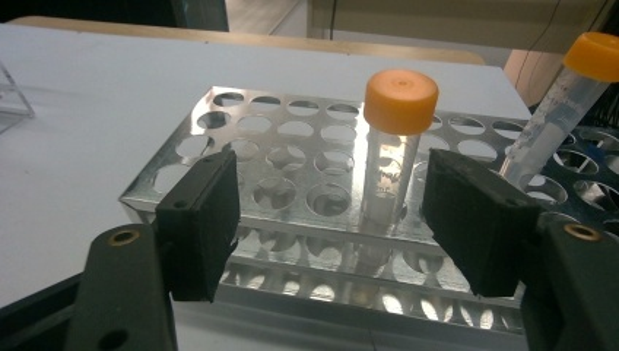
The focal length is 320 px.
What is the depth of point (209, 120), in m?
0.18
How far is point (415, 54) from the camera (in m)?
0.48
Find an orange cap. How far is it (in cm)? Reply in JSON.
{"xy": [400, 89], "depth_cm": 8.9}
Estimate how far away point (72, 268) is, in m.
0.19
